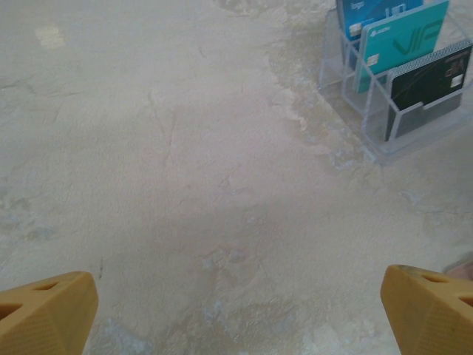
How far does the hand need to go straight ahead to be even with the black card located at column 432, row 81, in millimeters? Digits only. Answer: 169
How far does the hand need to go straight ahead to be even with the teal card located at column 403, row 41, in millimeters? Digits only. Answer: 189
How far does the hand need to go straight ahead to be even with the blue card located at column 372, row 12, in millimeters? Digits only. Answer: 197
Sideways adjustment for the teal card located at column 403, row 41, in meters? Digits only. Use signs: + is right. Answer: +0.136
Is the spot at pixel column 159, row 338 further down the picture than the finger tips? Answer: Yes.
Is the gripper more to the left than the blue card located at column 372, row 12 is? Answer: Yes.
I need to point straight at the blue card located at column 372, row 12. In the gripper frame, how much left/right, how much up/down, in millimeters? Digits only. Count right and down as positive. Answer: [+110, -90]
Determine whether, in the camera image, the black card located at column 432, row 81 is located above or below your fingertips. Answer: Above.
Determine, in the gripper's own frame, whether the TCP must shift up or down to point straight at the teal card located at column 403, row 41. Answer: up
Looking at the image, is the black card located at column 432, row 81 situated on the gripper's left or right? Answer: right
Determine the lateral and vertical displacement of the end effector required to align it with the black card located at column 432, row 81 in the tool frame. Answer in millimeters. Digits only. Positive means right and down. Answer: [+157, -39]
